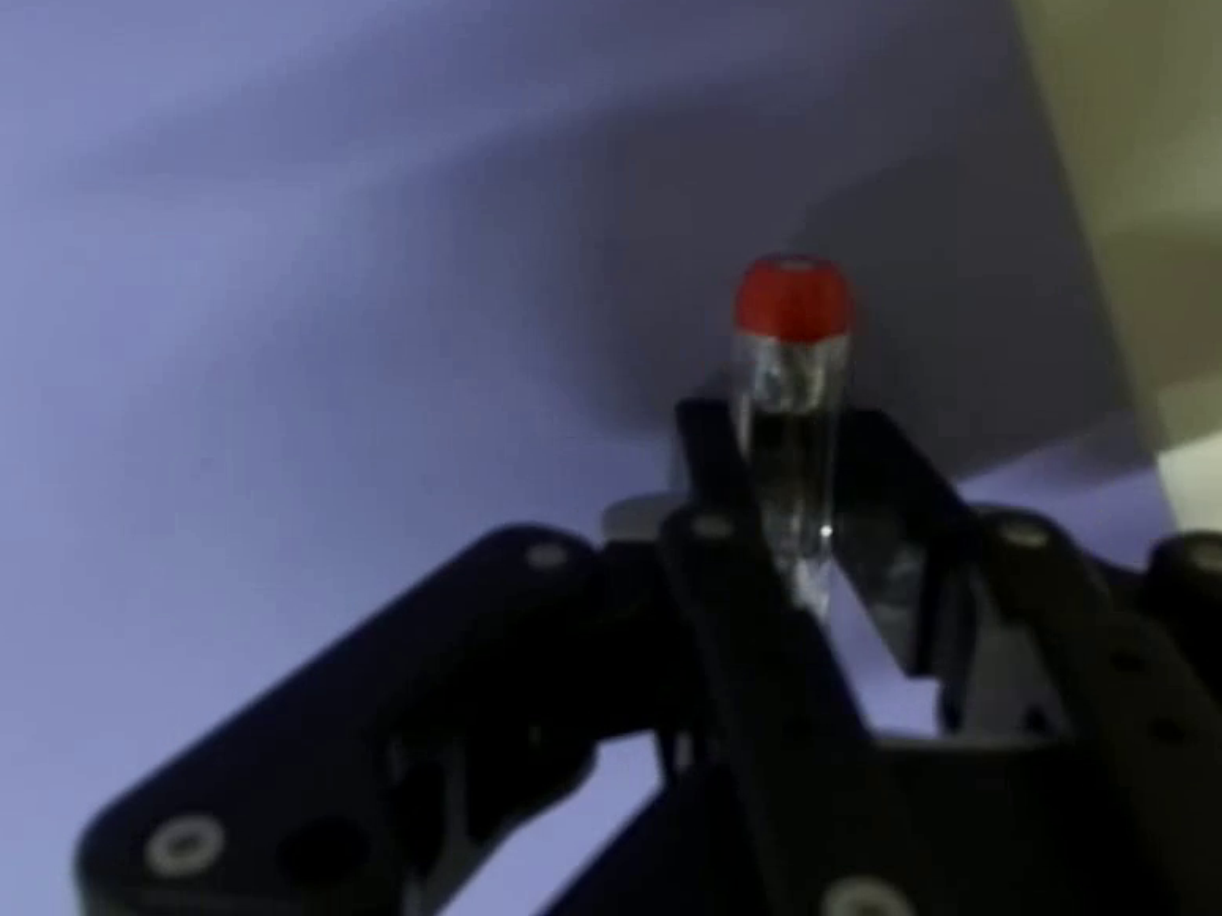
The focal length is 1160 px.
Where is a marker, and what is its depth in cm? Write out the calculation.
Location: (793, 404)
Edges: (736, 435), (835, 440)
Size in the image = sqrt((835 - 736)^2 + (440 - 435)^2) = 99 px
True size ≈ 1.3 cm
Distance = focal length * true size / size in the image = 1160 * 1.3 / 99 = 15.2 cm
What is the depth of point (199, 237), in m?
0.17
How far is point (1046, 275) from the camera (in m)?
0.17
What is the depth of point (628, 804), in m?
0.20
